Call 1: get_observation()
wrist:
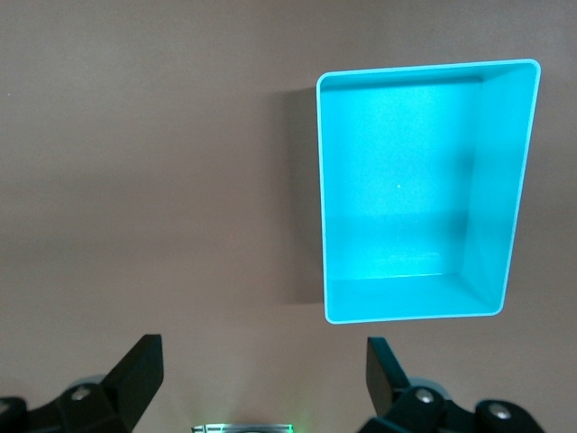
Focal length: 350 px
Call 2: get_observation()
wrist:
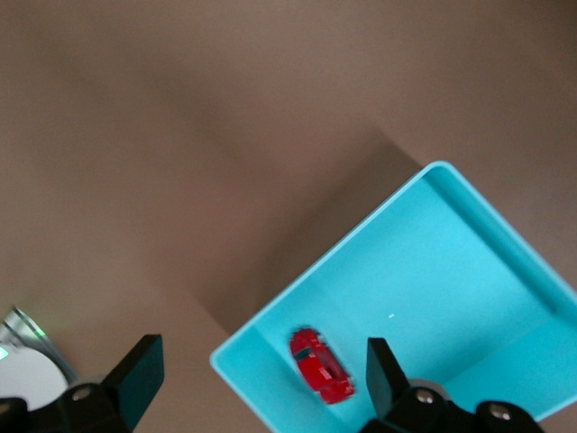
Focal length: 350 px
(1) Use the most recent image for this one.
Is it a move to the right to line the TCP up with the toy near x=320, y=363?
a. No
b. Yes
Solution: b.
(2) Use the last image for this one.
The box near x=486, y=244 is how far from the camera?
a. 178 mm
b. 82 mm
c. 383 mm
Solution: c.
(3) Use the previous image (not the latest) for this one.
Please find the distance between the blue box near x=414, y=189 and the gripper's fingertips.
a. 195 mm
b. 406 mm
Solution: b.
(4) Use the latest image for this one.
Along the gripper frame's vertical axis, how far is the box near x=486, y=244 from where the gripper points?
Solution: Up by 5 mm
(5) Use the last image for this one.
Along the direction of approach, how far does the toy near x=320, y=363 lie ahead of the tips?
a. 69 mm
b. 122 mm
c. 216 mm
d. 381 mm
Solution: c.
